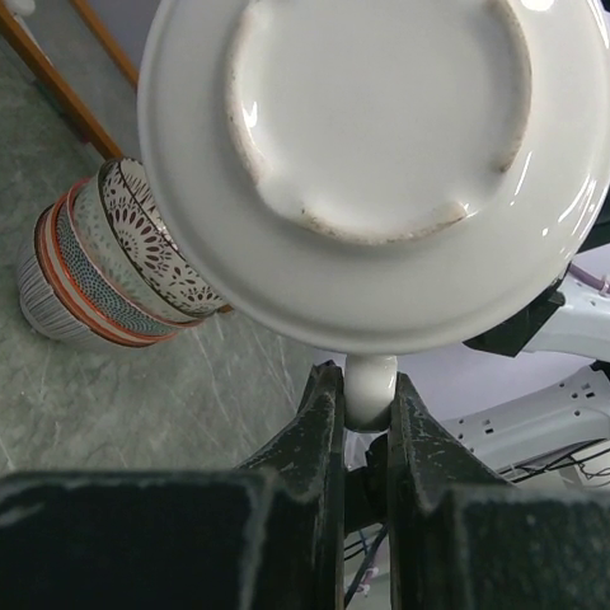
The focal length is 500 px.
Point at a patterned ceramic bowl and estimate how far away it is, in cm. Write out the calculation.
Pixel: (136, 223)
Endpoints: (108, 168), (197, 314)
Size in the image = √((197 − 108)² + (314 − 168)²) = 171 px
Real size ≈ 10.0 cm
Distance = focal length × real size / size in the image = 500 × 10.0 / 171 = 29.2 cm
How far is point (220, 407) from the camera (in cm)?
48.7
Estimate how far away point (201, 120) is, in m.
0.10
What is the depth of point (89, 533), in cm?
3.1
